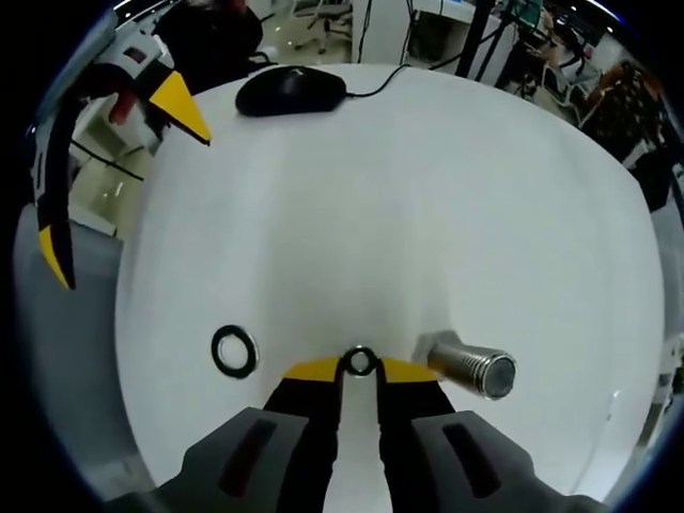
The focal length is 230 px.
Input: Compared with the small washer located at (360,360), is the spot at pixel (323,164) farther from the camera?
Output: Yes
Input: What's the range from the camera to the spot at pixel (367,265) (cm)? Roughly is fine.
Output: Approximately 14 centimetres
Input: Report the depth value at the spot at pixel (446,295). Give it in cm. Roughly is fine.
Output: Approximately 13 centimetres
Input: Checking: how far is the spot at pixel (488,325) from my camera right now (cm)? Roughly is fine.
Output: Approximately 13 centimetres
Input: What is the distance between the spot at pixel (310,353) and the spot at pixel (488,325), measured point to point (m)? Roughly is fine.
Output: Approximately 0.12 metres
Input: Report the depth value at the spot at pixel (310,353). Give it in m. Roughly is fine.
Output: Approximately 0.12 metres
